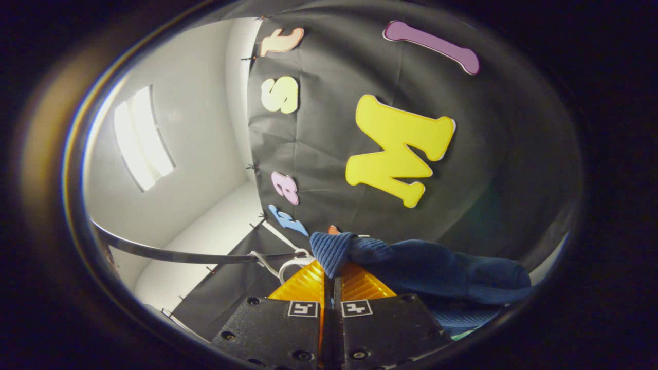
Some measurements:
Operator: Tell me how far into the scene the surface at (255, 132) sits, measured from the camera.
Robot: approx. 0.900 metres
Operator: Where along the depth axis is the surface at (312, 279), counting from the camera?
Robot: approx. 0.100 metres
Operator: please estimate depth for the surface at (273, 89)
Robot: approx. 0.638 metres
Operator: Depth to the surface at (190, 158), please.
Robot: approx. 1.456 metres
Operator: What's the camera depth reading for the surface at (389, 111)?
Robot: approx. 0.405 metres
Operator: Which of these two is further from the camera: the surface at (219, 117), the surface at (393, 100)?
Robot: the surface at (219, 117)
